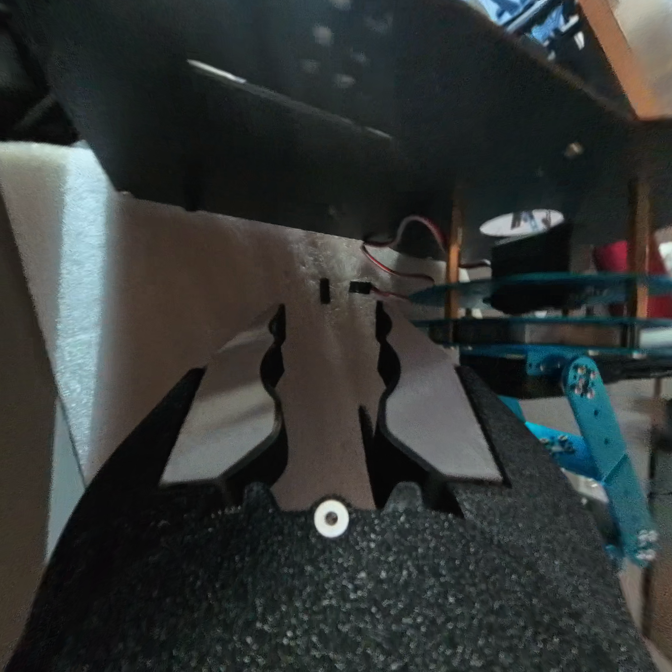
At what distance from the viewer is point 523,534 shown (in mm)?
53

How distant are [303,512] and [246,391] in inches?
1.57

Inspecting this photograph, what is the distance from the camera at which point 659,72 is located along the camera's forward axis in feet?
2.313

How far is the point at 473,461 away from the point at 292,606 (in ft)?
0.148

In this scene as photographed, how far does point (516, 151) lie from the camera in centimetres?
9.9

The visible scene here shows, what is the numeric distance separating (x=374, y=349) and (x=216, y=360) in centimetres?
11.8

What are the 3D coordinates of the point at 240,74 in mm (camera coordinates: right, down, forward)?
(-24, -67, 74)

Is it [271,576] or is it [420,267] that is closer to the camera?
[271,576]

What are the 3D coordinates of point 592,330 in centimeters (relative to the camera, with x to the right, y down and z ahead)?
(10.5, -0.2, 11.9)

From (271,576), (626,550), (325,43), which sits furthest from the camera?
(626,550)

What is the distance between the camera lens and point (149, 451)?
67mm

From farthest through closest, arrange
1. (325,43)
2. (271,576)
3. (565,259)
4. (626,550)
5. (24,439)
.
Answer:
1. (626,550)
2. (565,259)
3. (24,439)
4. (325,43)
5. (271,576)

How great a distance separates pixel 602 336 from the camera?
0.119 metres

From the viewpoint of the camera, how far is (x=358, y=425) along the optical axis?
176mm

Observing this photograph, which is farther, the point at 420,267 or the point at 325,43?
the point at 420,267

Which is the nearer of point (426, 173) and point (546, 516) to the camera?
point (546, 516)

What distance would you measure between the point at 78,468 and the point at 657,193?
0.262 metres

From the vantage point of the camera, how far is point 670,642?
299 millimetres

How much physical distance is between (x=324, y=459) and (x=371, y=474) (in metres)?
0.032

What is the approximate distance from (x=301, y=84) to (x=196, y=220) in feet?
0.336

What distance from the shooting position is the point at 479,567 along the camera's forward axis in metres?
0.046

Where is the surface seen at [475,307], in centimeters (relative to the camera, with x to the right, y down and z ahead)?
(8.8, -1.7, 18.3)

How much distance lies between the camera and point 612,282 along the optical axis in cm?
11.2
